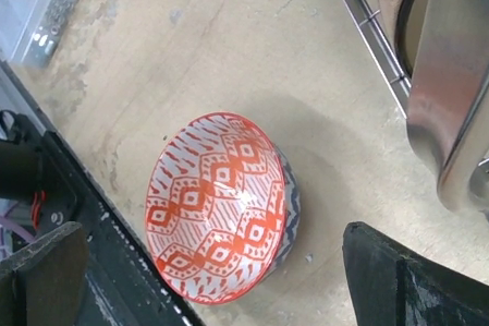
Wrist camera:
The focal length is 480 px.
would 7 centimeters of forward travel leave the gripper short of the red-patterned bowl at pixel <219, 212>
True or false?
true
